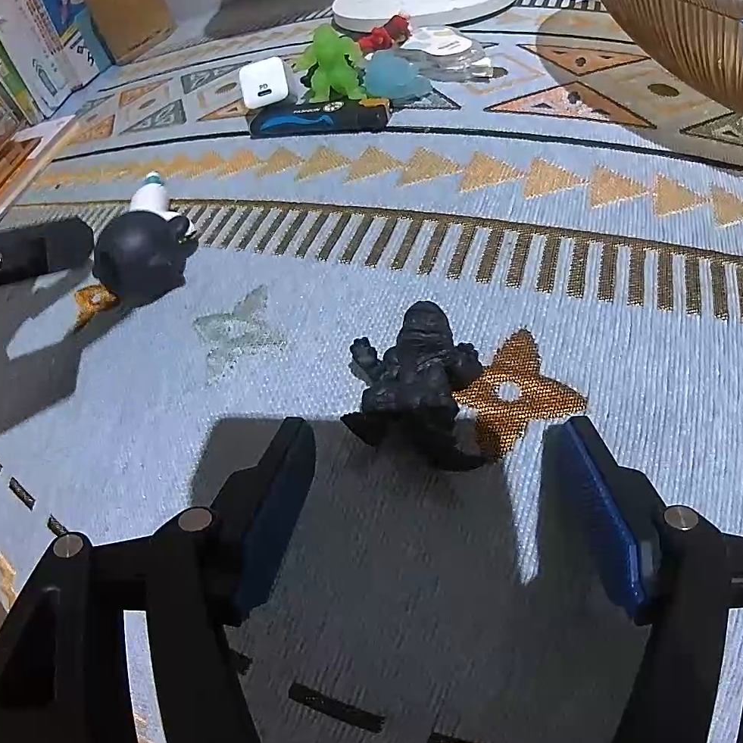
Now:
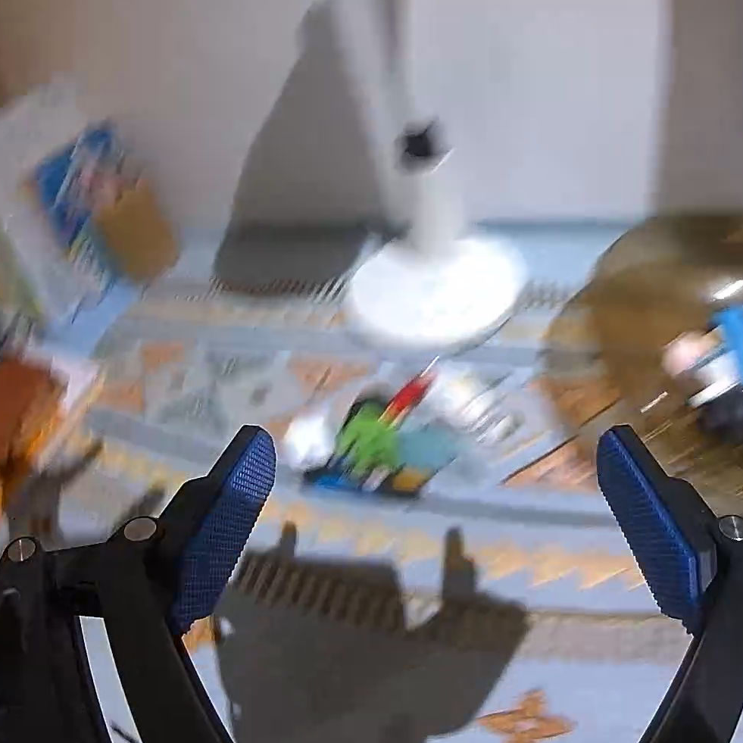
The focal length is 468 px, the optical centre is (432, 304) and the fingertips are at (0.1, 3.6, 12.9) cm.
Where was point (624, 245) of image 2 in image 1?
out of view
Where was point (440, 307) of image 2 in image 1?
out of view
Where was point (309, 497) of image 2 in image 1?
[260, 139]
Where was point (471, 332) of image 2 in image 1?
[458, 9]
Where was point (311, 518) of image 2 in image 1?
[259, 155]
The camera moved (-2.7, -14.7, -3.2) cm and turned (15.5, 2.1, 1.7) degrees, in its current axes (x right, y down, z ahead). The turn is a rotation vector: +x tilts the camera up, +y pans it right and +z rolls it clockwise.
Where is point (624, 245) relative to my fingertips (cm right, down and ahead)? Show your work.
Same point in image 1: out of view, so can't triangulate
Estimated depth: about 32.9 cm
Right of the camera: about 14.5 cm
Down from the camera: about -4.5 cm
From the fingertips = (right, down, depth) - fingertips = (14.5, -4.5, 32.9) - (0.1, 3.6, 12.9) = (14.4, -8.1, 20.0) cm
Between the fingers? no
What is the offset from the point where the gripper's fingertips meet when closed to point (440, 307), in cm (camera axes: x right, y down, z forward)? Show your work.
Same point in image 1: out of view, so can't triangulate
Estimated depth: about 38.4 cm
Right of the camera = (x - centre x) * depth / focal length = (440 - 432) * 38.4 / 468 = 0.7 cm
Down from the camera = (y - centre y) * depth / focal length = (307 - 304) * 38.4 / 468 = 0.2 cm
From the fingertips = (right, down, depth) - fingertips = (0.7, 0.2, 38.4) - (0.1, 3.6, 12.9) = (0.6, -3.4, 25.5) cm
Between the fingers? no
